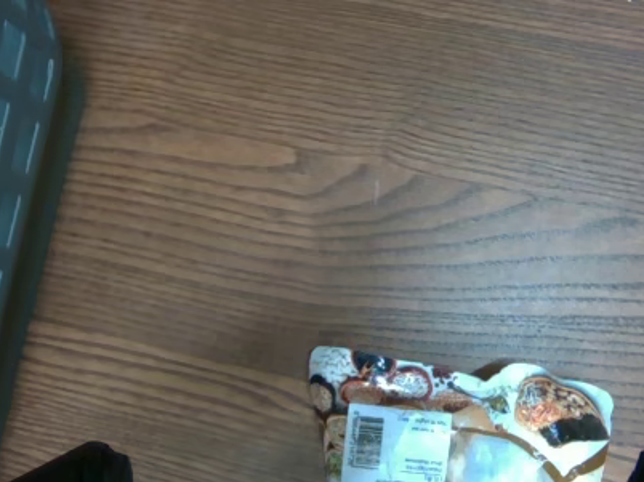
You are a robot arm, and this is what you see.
1. Keeping the gripper fixed, which way in the image must the packet be moved to line up with it: left or right?
A: left
B: right
A
2. Does the white label have to shift right to be in line with the gripper, which stays put?
A: No
B: Yes
A
